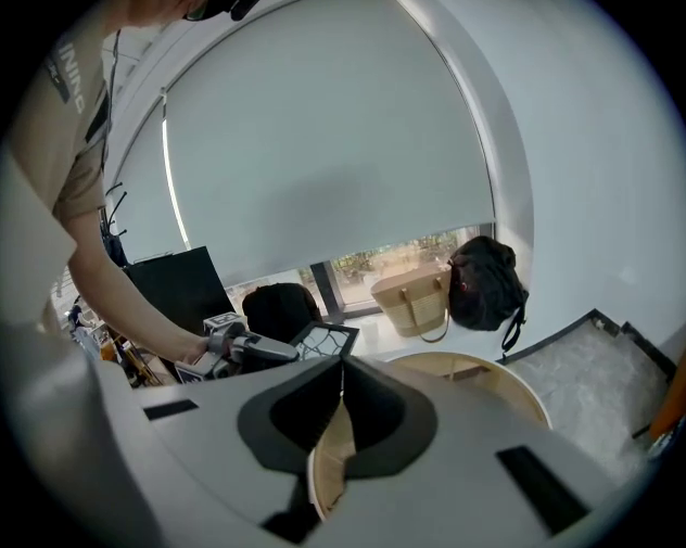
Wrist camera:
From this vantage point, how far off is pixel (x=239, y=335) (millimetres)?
239 millimetres

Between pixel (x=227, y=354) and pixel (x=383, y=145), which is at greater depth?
pixel (x=383, y=145)

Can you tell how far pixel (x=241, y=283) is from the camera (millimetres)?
880 millimetres

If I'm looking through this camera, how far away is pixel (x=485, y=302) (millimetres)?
432 millimetres

